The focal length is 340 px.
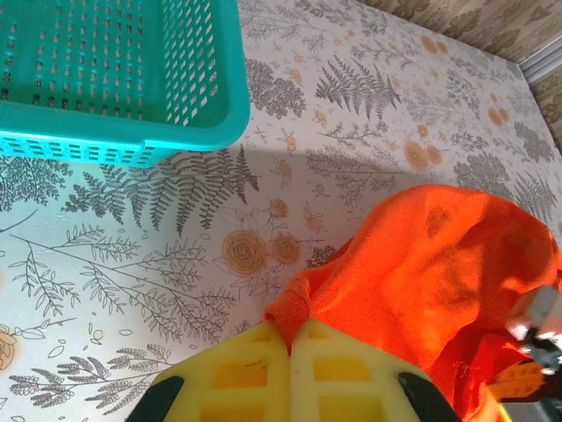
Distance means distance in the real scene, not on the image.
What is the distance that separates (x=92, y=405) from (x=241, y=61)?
235 millimetres

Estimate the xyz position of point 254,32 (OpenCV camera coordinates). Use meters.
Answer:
(-0.034, -0.207, 0.392)

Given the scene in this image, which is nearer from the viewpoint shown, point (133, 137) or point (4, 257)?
point (133, 137)

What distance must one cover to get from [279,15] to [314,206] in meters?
0.255

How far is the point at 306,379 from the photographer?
0.062 meters

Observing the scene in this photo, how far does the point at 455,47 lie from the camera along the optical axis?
645 mm

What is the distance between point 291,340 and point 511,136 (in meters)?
0.713

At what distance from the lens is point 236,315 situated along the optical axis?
0.886ft

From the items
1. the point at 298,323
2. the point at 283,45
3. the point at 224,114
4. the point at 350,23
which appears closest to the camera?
the point at 298,323

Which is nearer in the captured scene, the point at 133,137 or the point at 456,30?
the point at 133,137

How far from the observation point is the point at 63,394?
0.203m

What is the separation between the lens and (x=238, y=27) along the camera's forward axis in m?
0.231

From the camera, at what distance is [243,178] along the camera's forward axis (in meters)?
0.317

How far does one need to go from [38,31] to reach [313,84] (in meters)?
0.271

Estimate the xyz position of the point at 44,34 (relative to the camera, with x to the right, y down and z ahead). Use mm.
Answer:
(-191, -141, 270)

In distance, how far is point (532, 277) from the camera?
331 millimetres

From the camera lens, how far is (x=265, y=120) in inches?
13.97

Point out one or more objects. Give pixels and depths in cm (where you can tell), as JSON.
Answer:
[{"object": "t-shirt", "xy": [438, 256]}, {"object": "teal basket", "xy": [104, 70], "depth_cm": 28.4}, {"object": "flowered table", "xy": [369, 132], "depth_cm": 43.0}]
